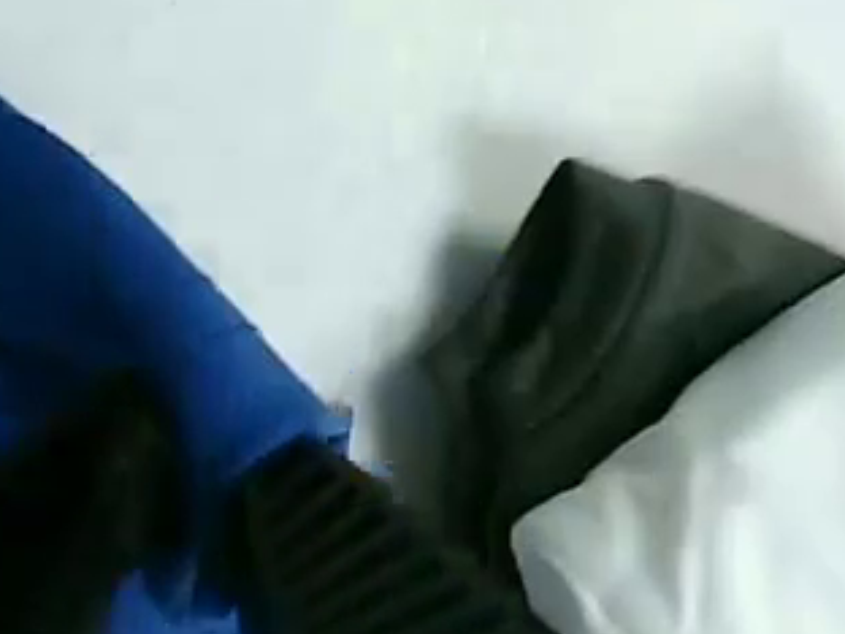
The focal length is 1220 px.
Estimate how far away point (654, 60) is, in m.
0.288
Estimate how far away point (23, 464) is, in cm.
12.2
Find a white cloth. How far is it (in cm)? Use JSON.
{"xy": [819, 581], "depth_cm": 20.3}
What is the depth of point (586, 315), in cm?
24.2
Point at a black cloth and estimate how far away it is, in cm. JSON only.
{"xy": [632, 283], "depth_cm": 23.9}
